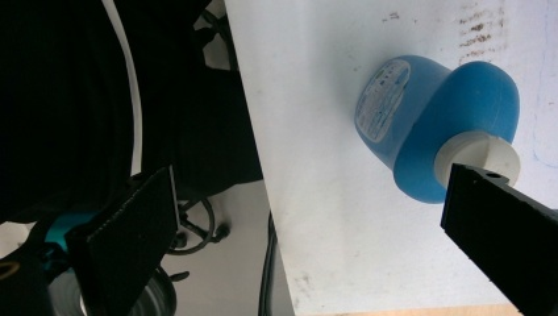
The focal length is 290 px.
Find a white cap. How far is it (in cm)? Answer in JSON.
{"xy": [477, 149], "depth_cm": 11.6}
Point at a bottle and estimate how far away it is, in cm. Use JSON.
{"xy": [436, 115], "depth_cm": 15.0}
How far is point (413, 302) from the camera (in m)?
0.394
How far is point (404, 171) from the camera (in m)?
0.165
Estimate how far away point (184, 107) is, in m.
0.415
